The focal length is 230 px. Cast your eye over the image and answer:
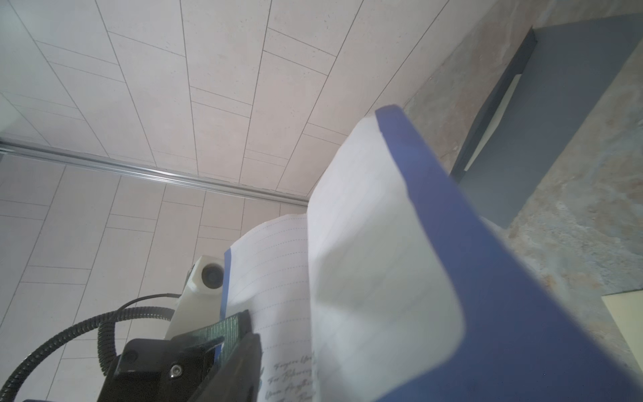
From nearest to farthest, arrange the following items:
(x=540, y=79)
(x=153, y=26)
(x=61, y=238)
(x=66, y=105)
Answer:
(x=540, y=79) → (x=153, y=26) → (x=66, y=105) → (x=61, y=238)

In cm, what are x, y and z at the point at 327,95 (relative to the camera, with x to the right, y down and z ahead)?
(3.6, -24.0, 49.5)

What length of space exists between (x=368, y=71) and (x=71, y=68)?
1.857 feet

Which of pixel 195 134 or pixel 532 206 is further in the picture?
pixel 195 134

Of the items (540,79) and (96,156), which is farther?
(96,156)

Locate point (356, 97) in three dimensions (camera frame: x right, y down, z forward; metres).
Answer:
(0.100, -0.238, 0.499)

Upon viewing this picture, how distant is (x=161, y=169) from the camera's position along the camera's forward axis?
702mm

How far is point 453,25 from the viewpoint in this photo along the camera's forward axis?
379 millimetres

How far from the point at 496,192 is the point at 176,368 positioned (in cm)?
40.5

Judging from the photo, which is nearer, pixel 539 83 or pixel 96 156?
pixel 539 83

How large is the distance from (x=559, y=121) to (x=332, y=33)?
1.116 feet

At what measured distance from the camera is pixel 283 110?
1.729 ft

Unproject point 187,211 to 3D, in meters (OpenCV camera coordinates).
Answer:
(-0.397, -0.005, 0.723)

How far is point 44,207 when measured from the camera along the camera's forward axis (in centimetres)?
59.4

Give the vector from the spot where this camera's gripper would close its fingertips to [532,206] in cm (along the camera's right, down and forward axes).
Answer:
(27.1, -5.9, 18.0)

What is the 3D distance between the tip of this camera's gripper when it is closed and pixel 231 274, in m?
0.081

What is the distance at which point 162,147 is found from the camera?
0.621 meters

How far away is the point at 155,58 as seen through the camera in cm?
41.5

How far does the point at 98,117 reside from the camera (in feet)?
1.709

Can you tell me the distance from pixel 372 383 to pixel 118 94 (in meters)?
0.649

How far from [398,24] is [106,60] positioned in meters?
0.525

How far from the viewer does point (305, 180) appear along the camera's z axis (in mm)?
785

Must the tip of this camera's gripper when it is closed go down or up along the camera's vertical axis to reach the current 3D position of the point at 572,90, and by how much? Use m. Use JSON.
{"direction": "up", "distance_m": 0.180}

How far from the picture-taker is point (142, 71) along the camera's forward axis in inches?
17.08

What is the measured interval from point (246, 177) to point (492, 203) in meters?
0.655

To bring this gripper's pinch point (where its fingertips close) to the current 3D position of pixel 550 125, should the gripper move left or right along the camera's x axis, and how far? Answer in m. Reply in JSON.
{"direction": "right", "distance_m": 0.284}

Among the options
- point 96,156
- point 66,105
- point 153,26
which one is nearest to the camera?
point 153,26
